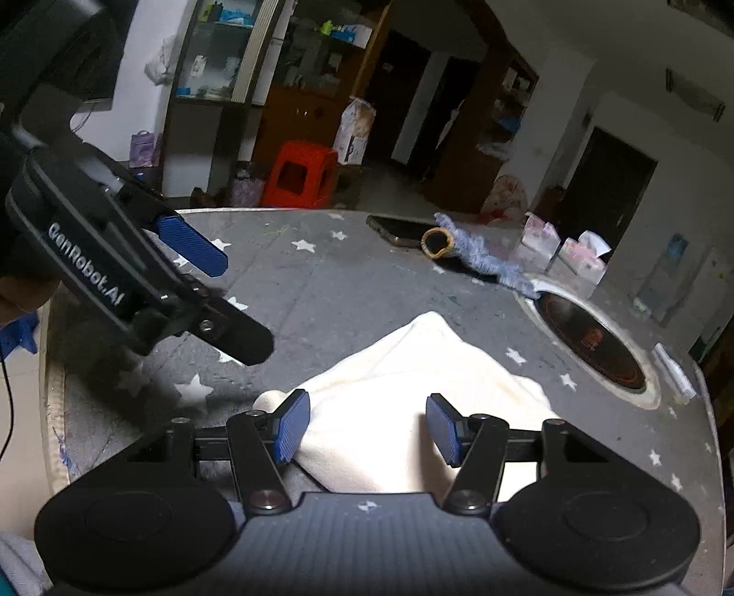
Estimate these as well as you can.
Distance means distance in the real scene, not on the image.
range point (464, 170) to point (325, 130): 2.121 metres
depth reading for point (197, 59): 1.040 metres
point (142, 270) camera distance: 0.085 metres
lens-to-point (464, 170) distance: 3.571 metres
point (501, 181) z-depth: 3.863 metres
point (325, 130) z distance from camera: 2.045 metres
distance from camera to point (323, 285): 0.293 metres
